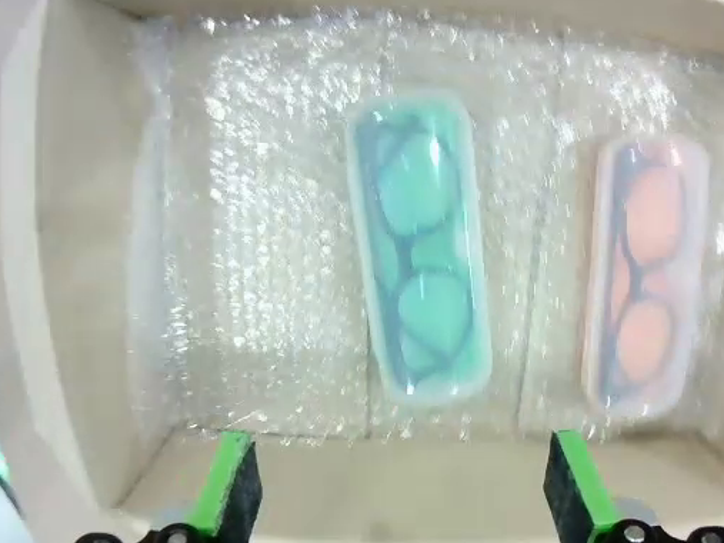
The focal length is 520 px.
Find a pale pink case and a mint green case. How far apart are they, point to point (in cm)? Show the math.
Pale pink case: at (646, 293), depth ≈ 26.7 cm
Mint green case: at (420, 263), depth ≈ 25.7 cm
Gap in the image plane ≈ 12.3 cm
Depth gap = 26.7 - 25.7 = 1.0 cm
Straight-line distance = √(gap in the image plane² + depth gap²) = √(12.3² + 1.0²) = 12.3 cm
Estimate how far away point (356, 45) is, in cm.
23.6
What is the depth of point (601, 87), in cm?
24.9
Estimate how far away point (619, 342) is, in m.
0.273
